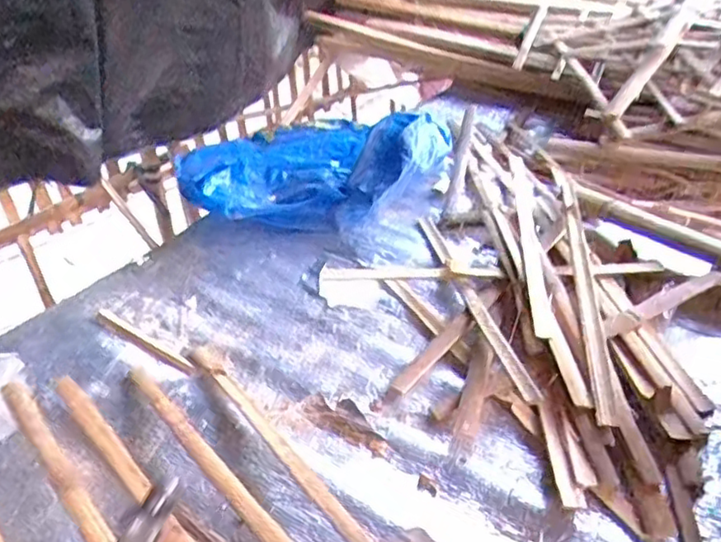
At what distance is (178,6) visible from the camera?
139.6 cm

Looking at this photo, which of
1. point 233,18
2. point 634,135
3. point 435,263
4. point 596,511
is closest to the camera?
point 596,511

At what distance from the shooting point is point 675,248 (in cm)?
102.1

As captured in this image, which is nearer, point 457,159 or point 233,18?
point 457,159

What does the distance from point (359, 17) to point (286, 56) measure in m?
0.234

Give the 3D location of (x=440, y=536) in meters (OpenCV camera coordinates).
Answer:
(0.083, 0.273, 0.682)

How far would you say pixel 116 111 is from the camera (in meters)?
1.445

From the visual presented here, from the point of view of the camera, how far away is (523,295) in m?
0.952

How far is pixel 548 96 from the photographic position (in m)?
1.537

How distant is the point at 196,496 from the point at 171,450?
0.236 ft

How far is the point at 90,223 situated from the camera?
2677mm

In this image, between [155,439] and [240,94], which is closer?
[155,439]

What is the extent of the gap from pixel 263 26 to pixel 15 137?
0.609m

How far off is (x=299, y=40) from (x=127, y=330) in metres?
1.243

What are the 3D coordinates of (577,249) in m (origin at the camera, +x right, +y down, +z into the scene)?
(0.337, -0.033, 1.028)

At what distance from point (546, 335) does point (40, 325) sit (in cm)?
71.0

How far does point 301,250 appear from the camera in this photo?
1103 millimetres

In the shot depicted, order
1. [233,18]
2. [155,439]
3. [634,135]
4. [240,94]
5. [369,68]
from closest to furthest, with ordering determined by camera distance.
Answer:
[155,439]
[634,135]
[233,18]
[240,94]
[369,68]

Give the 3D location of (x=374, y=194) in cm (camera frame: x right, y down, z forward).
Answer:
(2.3, -12.9, 111.8)

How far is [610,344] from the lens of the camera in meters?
0.862

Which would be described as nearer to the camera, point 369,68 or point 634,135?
point 634,135

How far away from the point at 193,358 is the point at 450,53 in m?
1.186

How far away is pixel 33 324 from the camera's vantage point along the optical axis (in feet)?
3.138
